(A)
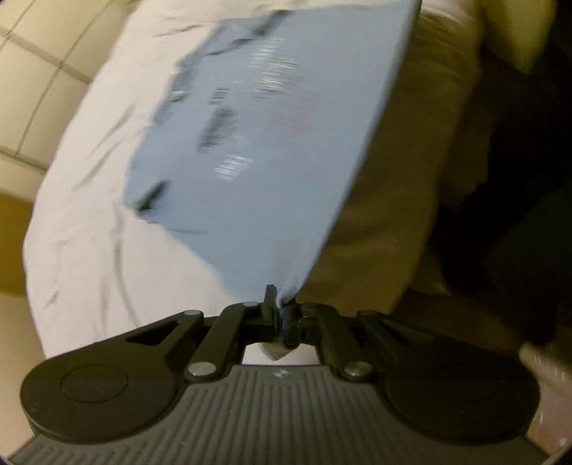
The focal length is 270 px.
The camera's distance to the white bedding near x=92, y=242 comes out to 452 mm.
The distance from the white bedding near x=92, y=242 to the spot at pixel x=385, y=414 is 583 mm.
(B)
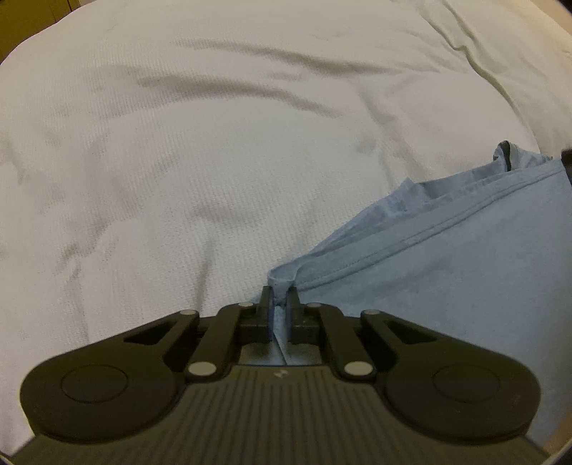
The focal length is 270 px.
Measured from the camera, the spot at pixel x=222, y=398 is 52 mm away.
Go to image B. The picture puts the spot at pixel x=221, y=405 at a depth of 50 mm.
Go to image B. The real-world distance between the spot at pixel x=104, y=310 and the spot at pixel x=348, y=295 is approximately 137 mm.
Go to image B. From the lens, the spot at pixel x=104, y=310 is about 120 mm away.
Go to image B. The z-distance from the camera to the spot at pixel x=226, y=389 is 56 mm.
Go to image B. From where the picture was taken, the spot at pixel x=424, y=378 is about 54 mm away.
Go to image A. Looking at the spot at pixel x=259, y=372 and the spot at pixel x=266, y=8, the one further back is the spot at pixel x=266, y=8.
